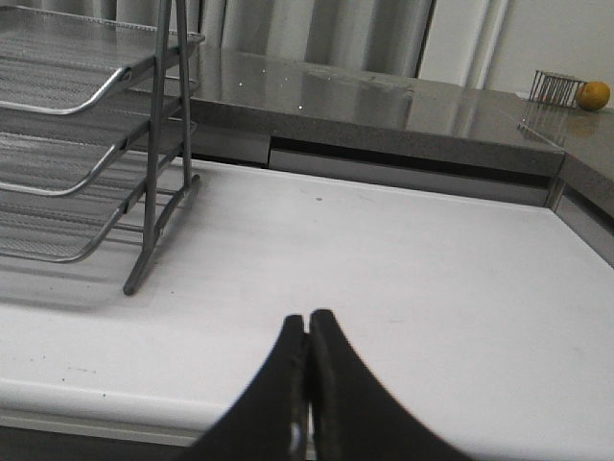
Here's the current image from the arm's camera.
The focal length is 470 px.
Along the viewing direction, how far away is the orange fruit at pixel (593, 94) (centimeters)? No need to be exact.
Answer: 111 cm
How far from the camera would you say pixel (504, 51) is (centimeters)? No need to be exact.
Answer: 117 cm
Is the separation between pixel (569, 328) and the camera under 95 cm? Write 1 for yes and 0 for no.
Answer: 1
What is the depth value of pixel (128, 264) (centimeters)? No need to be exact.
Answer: 47 cm
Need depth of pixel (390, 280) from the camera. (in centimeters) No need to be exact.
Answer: 51 cm
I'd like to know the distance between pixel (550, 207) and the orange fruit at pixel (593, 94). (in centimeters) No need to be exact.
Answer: 53 cm
